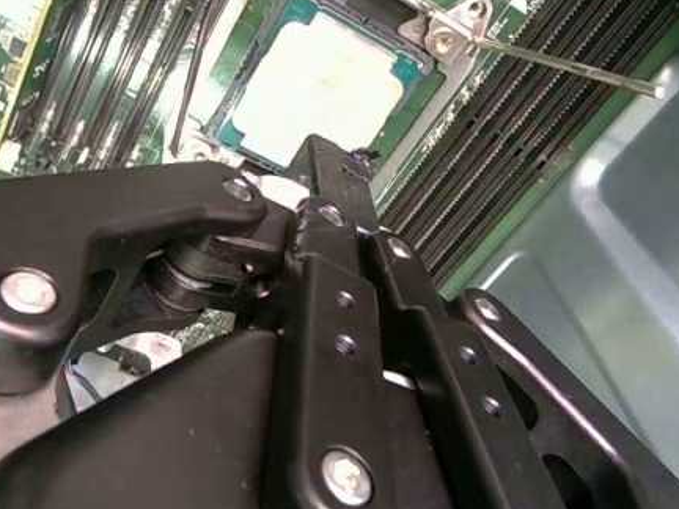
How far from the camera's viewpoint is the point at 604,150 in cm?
21.6

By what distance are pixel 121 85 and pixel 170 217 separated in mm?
112

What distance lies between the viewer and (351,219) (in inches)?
5.13

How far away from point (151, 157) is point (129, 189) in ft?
0.387

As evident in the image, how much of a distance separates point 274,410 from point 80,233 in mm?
34

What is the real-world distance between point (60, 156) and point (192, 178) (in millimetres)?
108

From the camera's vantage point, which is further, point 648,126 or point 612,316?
point 648,126

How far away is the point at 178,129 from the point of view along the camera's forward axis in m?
0.196

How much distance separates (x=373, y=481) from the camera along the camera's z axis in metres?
0.066

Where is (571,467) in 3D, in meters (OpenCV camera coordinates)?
(0.036, 0.034, 0.104)

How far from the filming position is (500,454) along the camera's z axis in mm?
79

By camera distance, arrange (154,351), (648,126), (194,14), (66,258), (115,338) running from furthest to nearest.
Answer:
1. (154,351)
2. (648,126)
3. (194,14)
4. (115,338)
5. (66,258)

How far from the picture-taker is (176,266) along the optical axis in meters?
0.104

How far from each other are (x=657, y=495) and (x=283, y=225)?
2.92 inches

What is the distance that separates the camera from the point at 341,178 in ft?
0.487

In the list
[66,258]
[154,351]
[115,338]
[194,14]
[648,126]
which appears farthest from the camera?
[154,351]

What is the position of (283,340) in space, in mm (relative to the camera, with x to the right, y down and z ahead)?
(-8, 12, 85)

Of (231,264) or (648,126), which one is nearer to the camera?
(231,264)

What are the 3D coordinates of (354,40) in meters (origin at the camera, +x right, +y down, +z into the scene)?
(0.004, -0.063, 0.179)

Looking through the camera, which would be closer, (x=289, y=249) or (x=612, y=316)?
(x=289, y=249)

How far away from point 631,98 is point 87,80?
0.174m

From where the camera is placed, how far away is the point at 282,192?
13.7 centimetres

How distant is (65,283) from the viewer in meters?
0.070
